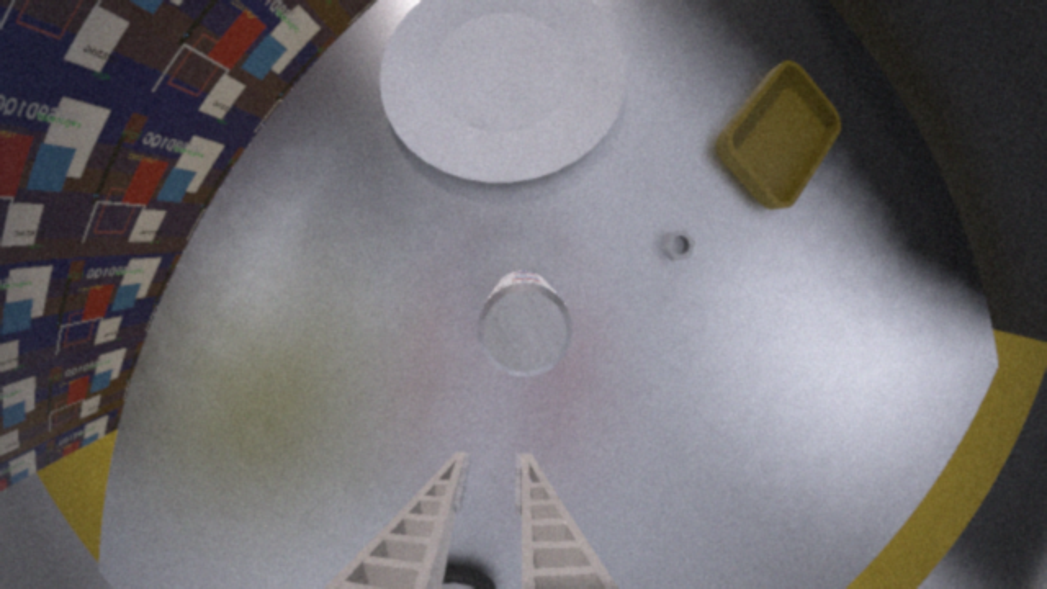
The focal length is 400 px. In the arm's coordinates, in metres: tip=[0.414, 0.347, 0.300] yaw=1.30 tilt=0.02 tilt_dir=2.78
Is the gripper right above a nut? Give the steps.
Nut: pixel (686, 249)
Spot straight below the gripper: (507, 341)
Gap right in the image: about 0.159 m
Gap up in the image: about 0.086 m
Image right, in the arm's axes = (cos(yaw), sin(yaw)) = (cos(1.30), sin(1.30)) = (0.267, 0.964)
Image up, in the arm's axes = (-sin(yaw), cos(yaw)) = (-0.964, 0.267)
Move = gap right * image right + gap up * image up = 0.159 * (0.267, 0.964) + 0.086 * (-0.964, 0.267) = (-0.040, 0.176) m
Target = tip + move = (0.414, 0.347) + (-0.040, 0.176) = (0.374, 0.523) m
Distance to move = sqrt((-0.040)^2 + 0.176^2) = 0.180 m
Lined up (within 0.02 m)? 0.180 >= 0.02, so no
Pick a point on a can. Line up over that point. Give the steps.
Can: pixel (524, 326)
Spot straight below the gripper: (507, 341)
Gap right in the image: about 0.012 m
Gap up in the image: about 0.040 m
Image right, in the arm's axes = (cos(yaw), sin(yaw)) = (cos(1.30), sin(1.30)) = (0.267, 0.964)
Image up, in the arm's axes = (-sin(yaw), cos(yaw)) = (-0.964, 0.267)
Move = gap right * image right + gap up * image up = 0.012 * (0.267, 0.964) + 0.040 * (-0.964, 0.267) = (-0.035, 0.022) m
Target = tip + move = (0.414, 0.347) + (-0.035, 0.022) = (0.379, 0.369) m
Distance to move = sqrt((-0.035)^2 + 0.022^2) = 0.041 m
Lined up before moving (within 0.02 m)? 0.041 >= 0.02, so no
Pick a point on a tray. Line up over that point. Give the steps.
Tray: pixel (779, 136)
Spot straight below the gripper: (507, 341)
Gap right in the image: about 0.274 m
Gap up in the image: about 0.208 m
Image right, in the arm's axes = (cos(yaw), sin(yaw)) = (cos(1.30), sin(1.30)) = (0.267, 0.964)
Image up, in the arm's axes = (-sin(yaw), cos(yaw)) = (-0.964, 0.267)
Move = gap right * image right + gap up * image up = 0.274 * (0.267, 0.964) + 0.208 * (-0.964, 0.267) = (-0.127, 0.320) m
Target = tip + move = (0.414, 0.347) + (-0.127, 0.320) = (0.287, 0.667) m
Distance to move = sqrt((-0.127)^2 + 0.320^2) = 0.344 m
Lined up before moving (within 0.02 m)? 0.344 >= 0.02, so no
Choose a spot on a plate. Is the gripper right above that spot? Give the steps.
Plate: pixel (503, 84)
Spot straight below the gripper: (507, 341)
Gap right in the image: about -0.007 m
Gap up in the image: about 0.232 m
Image right, in the arm's axes = (cos(yaw), sin(yaw)) = (cos(1.30), sin(1.30)) = (0.267, 0.964)
Image up, in the arm's axes = (-sin(yaw), cos(yaw)) = (-0.964, 0.267)
Move = gap right * image right + gap up * image up = -0.007 * (0.267, 0.964) + 0.232 * (-0.964, 0.267) = (-0.226, 0.055) m
Target = tip + move = (0.414, 0.347) + (-0.226, 0.055) = (0.188, 0.402) m
Distance to move = sqrt((-0.226)^2 + 0.055^2) = 0.233 m
Lined up (within 0.02 m)? 0.233 >= 0.02, so no
